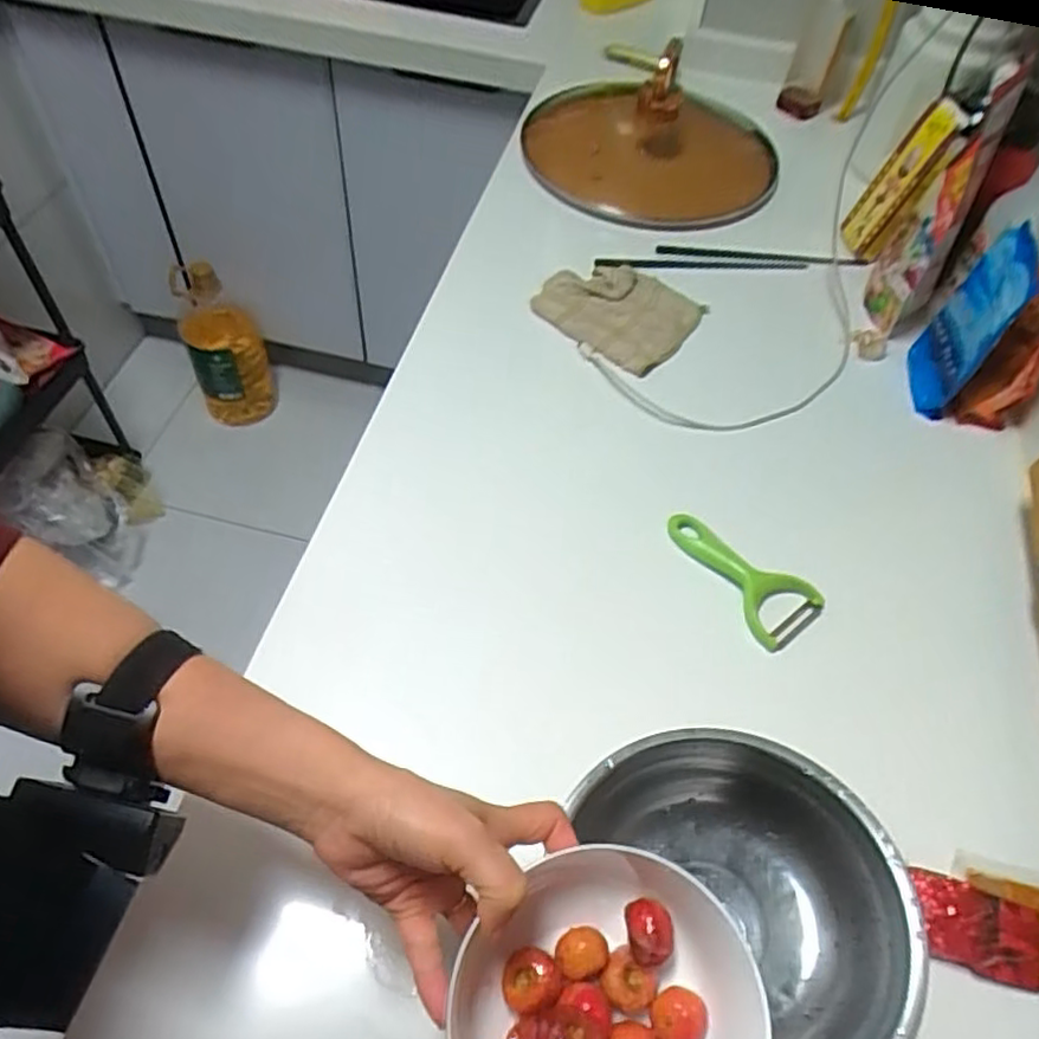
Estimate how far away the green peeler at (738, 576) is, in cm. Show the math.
Edges: (672, 515), (789, 643)
Actual size ~ 13.7 cm
Size in pixels = sqrt((789 - 672)**2 + (643 - 515)**2) = 173 px
Focal length ~ 750 px
Distance = focal length * actual size / size in pixels = 750 * 13.7 / 173 = 59.4 cm
